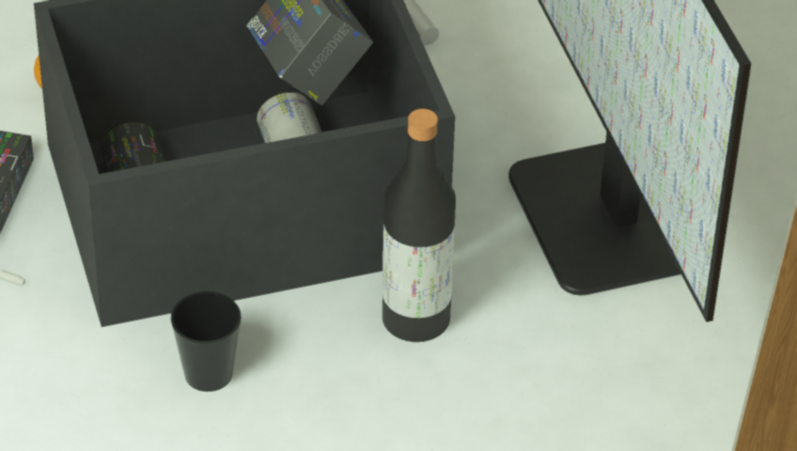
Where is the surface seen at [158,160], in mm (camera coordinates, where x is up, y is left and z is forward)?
(74, 273, 3110)

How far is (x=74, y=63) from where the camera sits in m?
3.117

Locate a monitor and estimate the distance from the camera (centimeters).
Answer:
(650,148), 291.2 centimeters

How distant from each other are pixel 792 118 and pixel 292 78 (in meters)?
0.644

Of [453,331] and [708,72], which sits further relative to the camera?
[453,331]

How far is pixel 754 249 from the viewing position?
3.113 m

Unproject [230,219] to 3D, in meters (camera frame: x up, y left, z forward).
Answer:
(0.007, 0.181, 2.950)

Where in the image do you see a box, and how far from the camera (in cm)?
(310,42), 299.0 cm

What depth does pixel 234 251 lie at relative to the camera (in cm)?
298.7

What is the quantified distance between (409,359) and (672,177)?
0.360 meters

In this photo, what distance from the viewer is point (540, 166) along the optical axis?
3.187 m

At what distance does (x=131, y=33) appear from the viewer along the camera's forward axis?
10.201ft

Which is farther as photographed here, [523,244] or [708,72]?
[523,244]

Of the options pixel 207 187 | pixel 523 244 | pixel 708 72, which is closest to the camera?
pixel 708 72

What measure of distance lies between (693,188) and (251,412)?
532 mm

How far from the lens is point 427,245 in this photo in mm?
2897

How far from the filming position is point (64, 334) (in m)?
3.003

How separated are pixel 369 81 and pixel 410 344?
1.311 feet

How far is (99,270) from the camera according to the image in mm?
2947
